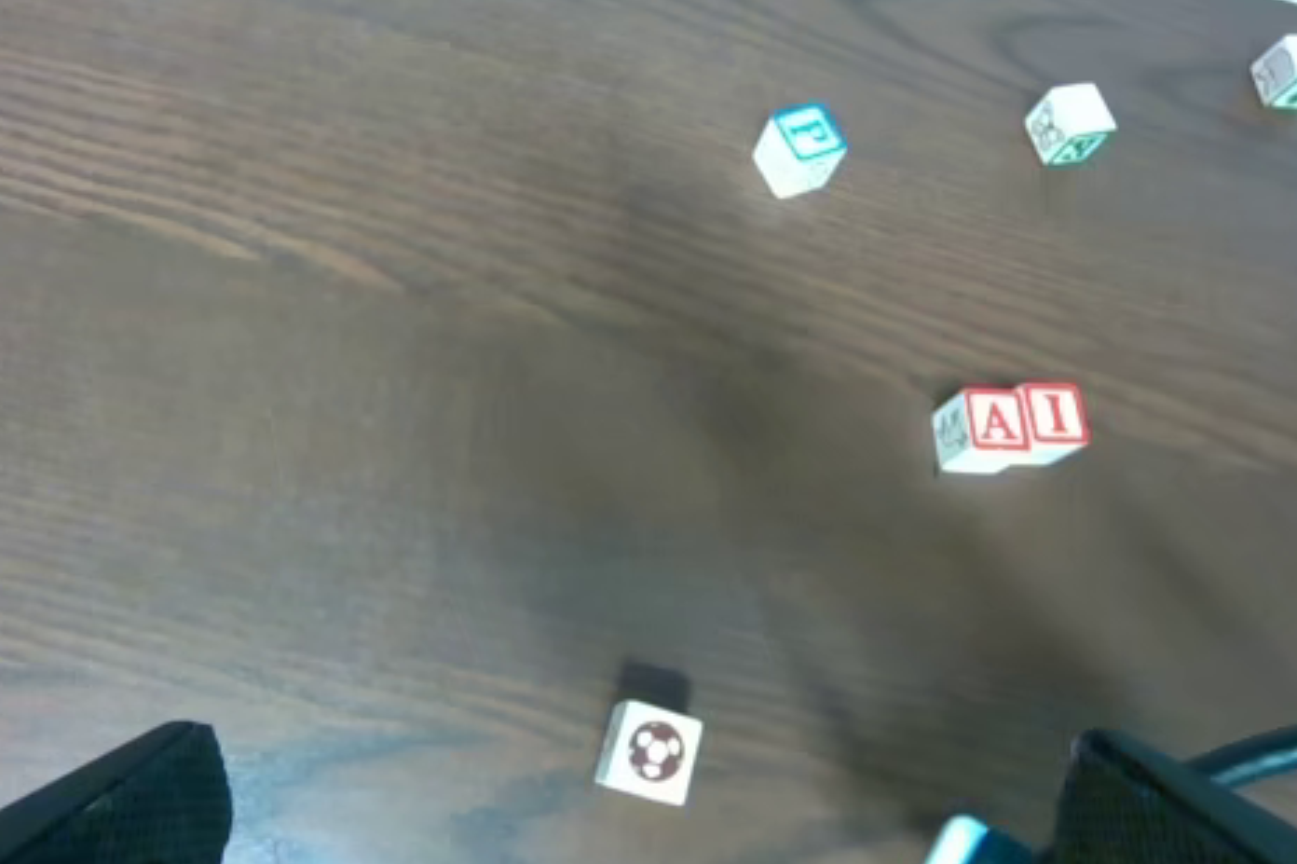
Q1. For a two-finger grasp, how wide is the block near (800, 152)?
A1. Around 4.1 cm.

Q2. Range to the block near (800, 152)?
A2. Around 43.6 cm.

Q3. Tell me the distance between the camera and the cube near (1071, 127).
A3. Around 47.9 cm.

